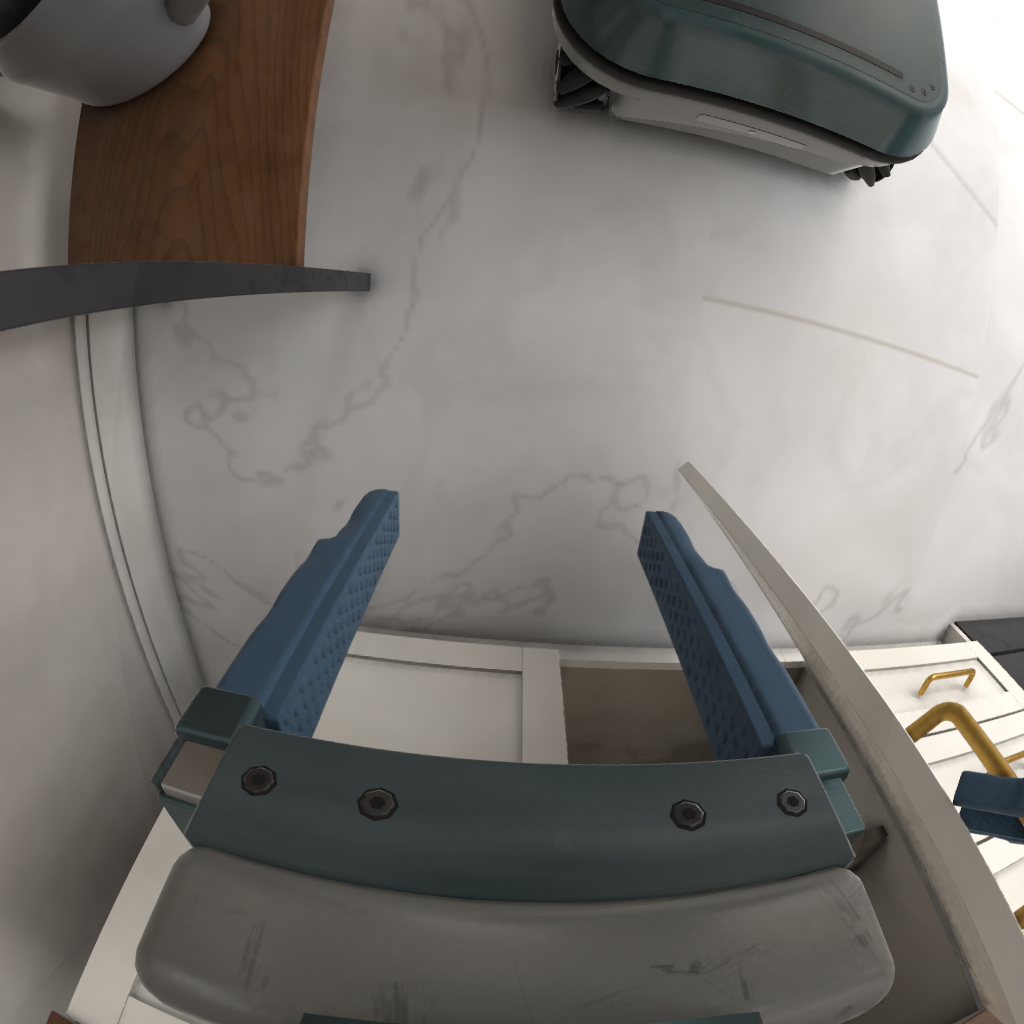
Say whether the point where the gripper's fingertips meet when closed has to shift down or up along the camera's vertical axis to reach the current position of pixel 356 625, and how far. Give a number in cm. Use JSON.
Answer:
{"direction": "down", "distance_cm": 2.5}

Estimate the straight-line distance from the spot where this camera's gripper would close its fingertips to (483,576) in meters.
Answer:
0.66

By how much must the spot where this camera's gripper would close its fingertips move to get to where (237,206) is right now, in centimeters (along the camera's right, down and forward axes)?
(-27.8, -31.0, 22.8)

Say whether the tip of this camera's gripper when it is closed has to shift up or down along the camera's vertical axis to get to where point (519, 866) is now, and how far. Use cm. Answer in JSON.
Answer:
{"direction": "down", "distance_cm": 3.4}

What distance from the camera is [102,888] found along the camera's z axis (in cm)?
50.5

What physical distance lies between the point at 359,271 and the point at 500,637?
0.63m

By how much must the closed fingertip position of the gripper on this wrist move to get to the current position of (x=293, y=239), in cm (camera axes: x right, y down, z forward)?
(-21.4, -26.7, 24.5)

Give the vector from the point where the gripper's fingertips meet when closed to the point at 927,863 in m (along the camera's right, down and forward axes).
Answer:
(0.358, 0.301, 0.093)

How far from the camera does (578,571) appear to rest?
808mm

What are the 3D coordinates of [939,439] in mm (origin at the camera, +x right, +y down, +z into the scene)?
(778, -132, 694)

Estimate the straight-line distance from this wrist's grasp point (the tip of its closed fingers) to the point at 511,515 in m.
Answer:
0.60

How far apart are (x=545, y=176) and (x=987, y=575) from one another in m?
1.23

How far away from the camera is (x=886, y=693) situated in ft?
2.15

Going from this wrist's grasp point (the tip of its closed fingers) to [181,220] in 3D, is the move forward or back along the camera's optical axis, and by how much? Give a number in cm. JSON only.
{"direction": "forward", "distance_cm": 22.9}

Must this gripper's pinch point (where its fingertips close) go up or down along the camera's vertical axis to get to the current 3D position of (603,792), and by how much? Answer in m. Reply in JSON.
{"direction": "down", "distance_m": 0.030}

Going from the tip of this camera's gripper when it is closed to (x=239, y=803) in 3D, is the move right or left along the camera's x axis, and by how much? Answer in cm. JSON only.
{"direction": "left", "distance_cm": 3.5}

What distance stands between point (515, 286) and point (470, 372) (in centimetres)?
13.4

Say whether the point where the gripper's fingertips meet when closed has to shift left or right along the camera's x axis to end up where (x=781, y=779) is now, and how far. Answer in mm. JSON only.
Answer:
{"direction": "right", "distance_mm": 33}

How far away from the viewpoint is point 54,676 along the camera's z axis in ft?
1.69

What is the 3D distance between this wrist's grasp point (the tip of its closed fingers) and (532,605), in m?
0.69
